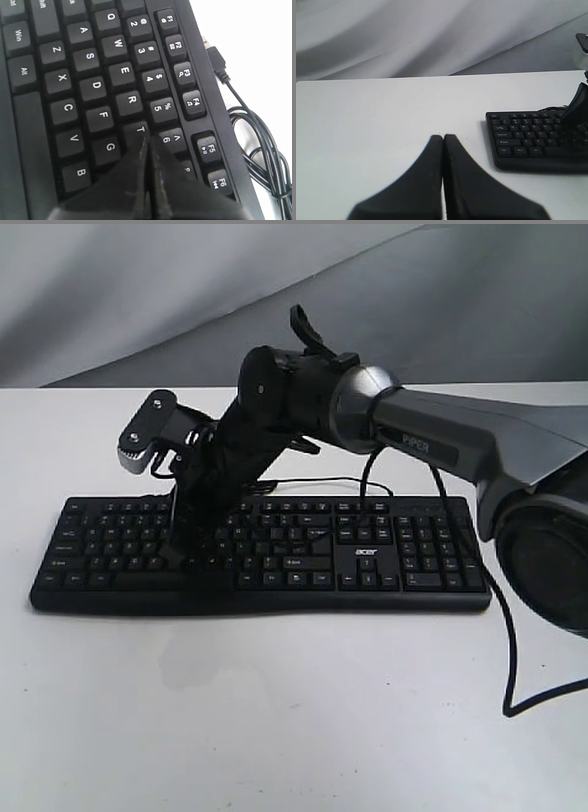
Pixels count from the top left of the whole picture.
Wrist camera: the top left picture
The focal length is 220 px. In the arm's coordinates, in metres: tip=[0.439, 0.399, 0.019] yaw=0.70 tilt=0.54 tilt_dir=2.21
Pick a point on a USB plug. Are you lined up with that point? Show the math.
USB plug: pixel (214, 57)
Spot straight below the gripper: (147, 162)
Offset right in the picture ~ 0.048 m
Offset up in the picture ~ 0.072 m
Picture right, in the arm's axes = (cos(yaw), sin(yaw)) = (cos(0.70), sin(0.70)) = (0.765, 0.644)
Picture up, in the arm's axes = (-sin(yaw), cos(yaw)) = (-0.644, 0.765)
Move = offset right * picture right + offset up * picture up = 0.048 * (0.765, 0.644) + 0.072 * (-0.644, 0.765) = (-0.010, 0.086) m
Target = tip + move = (0.439, 0.399) + (-0.010, 0.086) = (0.429, 0.485) m
Length of the move = sqrt((-0.010)**2 + 0.086**2) = 0.087 m
Lined up (within 0.02 m)? 0.087 >= 0.02, so no
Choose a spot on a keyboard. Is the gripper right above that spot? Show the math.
Keyboard: pixel (93, 86)
Spot straight below the gripper: (147, 162)
Offset right in the picture ~ -0.033 m
Offset up in the picture ~ 0.043 m
Picture right, in the arm's axes = (cos(yaw), sin(yaw)) = (cos(0.70), sin(0.70)) = (0.765, 0.644)
Picture up, in the arm's axes = (-sin(yaw), cos(yaw)) = (-0.644, 0.765)
Move = offset right * picture right + offset up * picture up = -0.033 * (0.765, 0.644) + 0.043 * (-0.644, 0.765) = (-0.053, 0.012) m
Target = tip + move = (0.439, 0.399) + (-0.053, 0.012) = (0.386, 0.411) m
Length of the move = sqrt((-0.053)**2 + 0.012**2) = 0.054 m
Lined up (within 0.02 m)? 0.054 >= 0.02, so no
